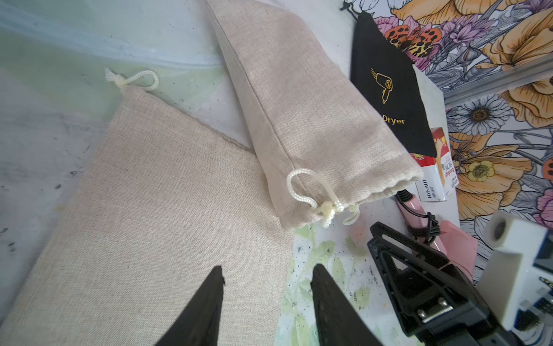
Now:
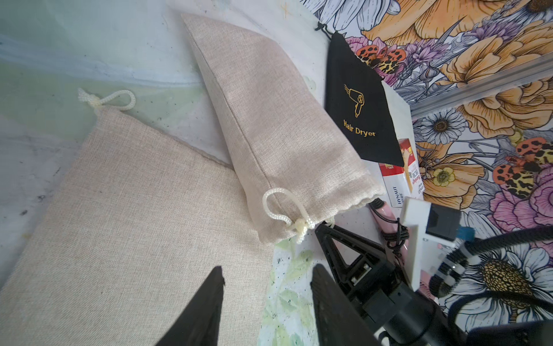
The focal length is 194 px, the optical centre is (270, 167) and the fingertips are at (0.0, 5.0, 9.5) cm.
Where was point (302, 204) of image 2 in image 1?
[330, 186]
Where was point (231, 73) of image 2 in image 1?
[253, 51]
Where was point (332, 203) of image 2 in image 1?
[364, 185]
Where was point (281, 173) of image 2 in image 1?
[306, 154]
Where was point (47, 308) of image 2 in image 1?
[79, 277]
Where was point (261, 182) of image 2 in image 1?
[284, 163]
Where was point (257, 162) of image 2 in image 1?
[280, 143]
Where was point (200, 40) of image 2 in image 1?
[222, 18]
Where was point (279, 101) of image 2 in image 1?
[304, 77]
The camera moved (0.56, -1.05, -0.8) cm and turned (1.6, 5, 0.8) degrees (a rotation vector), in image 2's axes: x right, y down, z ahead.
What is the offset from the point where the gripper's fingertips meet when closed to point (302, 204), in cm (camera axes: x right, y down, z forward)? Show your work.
In image 1: (330, 186)
Lens distortion: small
With the camera's turn undone = (330, 186) rotated by (-1.6, -5, -0.8) degrees = (312, 190)
Disparity in y = 190 − 204 = -14 px
Pixels from centre = 190 − 167 = 23 px
Depth = (focal length × move down − pixels from centre × move ahead) ÷ disparity = (194 × (-1.05) − 23 × (-0.8)) ÷ (-14) = (-203.7 − (-18.4)) ÷ (-14) = -185.3 ÷ (-14) = 13.2 cm
Right of the camera = (x − centre x) × depth ÷ focal length = (302 − 270) × 13.2 ÷ 194 = 2.2 cm
Down from the camera = (y − centre y) × depth ÷ focal length = (204 − 167) × 13.2 ÷ 194 = 2.5 cm
Offset = (right, down, depth) − fingertips = (2.2, 2.5, 13.2) − (0.0, 5.0, 9.5) = (2.2, -2.5, 3.7) cm
Between the fingers? no
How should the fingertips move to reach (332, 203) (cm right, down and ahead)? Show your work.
In image 1: (364, 185)
Lens distortion: small
With the camera's turn undone = (364, 185) rotated by (-1.6, -5, -0.8) degrees = (344, 189)
Disparity in y = 189 − 203 = -14 px
Pixels from centre = 189 − 167 = 22 px
Depth = (focal length × move down − pixels from centre × move ahead) ÷ disparity = (194 × (-1.05) − 22 × (-0.8)) ÷ (-14) = (-203.7 − (-17.6)) ÷ (-14) = -186.1 ÷ (-14) = 13.3 cm
Right of the camera ≈ 4.3 cm
Down from the camera ≈ 2.3 cm
Offset = (right, down, depth) − fingertips = (4.3, 2.3, 13.3) − (0.0, 5.0, 9.5) = (4.3, -2.7, 3.8) cm
Between the fingers? no
